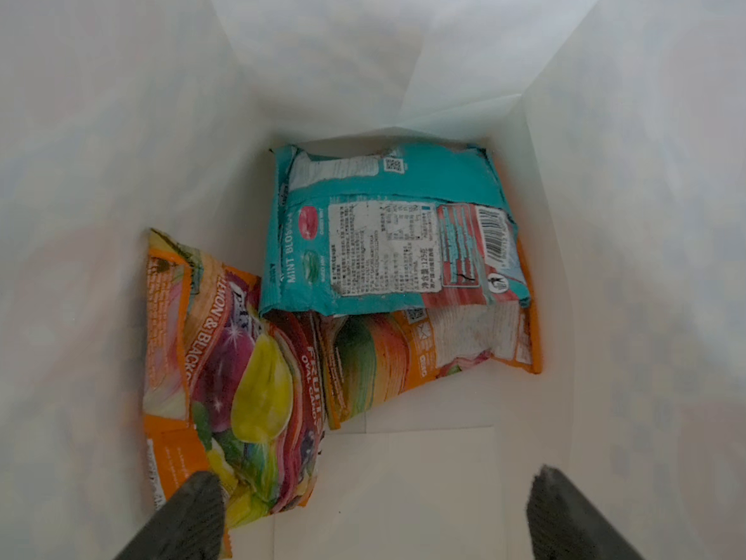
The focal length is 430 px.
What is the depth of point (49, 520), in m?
0.139
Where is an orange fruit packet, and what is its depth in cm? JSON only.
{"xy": [231, 388], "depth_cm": 18.7}
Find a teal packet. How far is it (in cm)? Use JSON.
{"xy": [389, 230], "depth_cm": 22.6}
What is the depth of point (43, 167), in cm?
10.9
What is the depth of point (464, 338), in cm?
26.4
